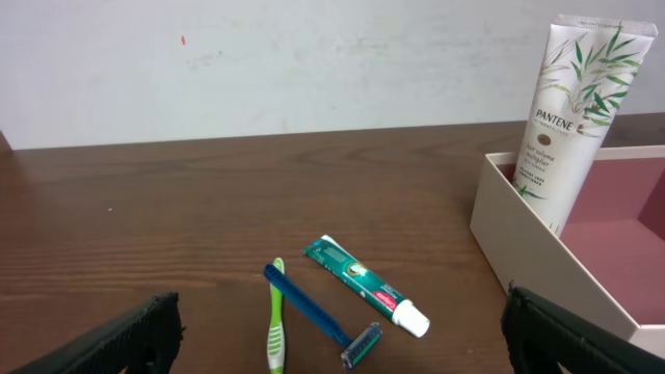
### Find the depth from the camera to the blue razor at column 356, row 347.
0.245 metres

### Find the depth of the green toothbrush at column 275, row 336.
0.251 metres

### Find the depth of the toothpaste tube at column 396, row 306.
0.267 metres

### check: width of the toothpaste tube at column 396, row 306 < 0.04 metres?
yep

